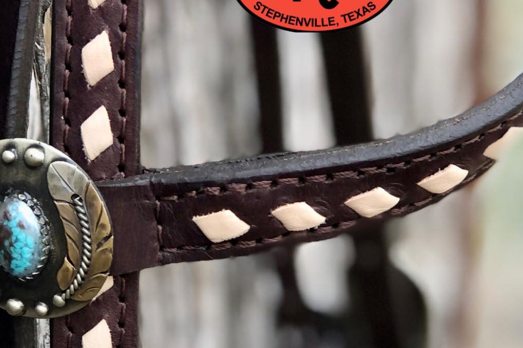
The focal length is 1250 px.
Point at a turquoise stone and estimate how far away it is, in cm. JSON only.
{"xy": [18, 236], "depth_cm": 27.1}
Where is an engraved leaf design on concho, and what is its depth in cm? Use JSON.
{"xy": [74, 236], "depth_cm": 27.1}
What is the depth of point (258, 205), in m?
0.273
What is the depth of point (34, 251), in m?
0.271
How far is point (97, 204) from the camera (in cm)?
27.2
